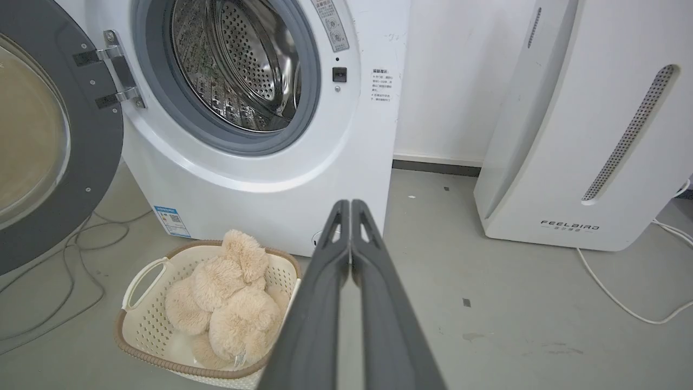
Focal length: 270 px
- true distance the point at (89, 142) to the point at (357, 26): 489 mm
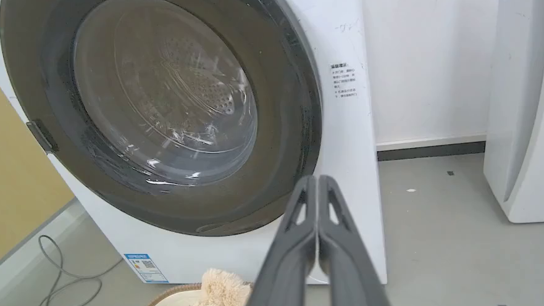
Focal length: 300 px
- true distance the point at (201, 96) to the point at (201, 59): 65 mm
